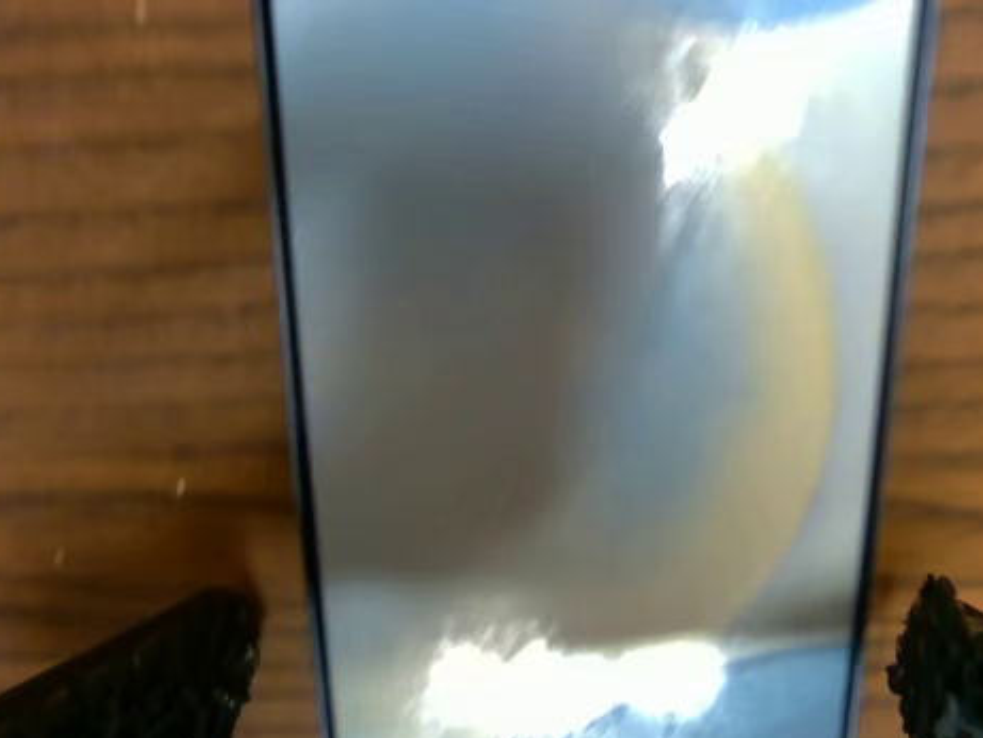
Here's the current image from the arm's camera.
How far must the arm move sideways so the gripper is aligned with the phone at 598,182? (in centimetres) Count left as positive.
-0.2
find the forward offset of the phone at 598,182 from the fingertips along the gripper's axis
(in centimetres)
1.9
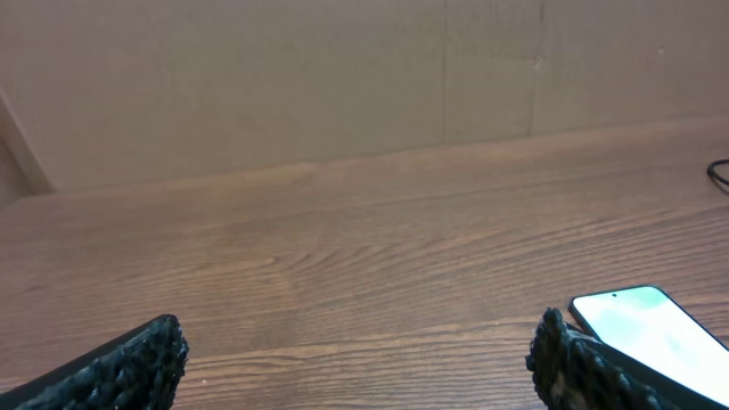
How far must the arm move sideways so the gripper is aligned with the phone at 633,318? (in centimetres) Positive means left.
-20.4
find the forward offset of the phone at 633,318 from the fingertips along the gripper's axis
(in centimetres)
14.1
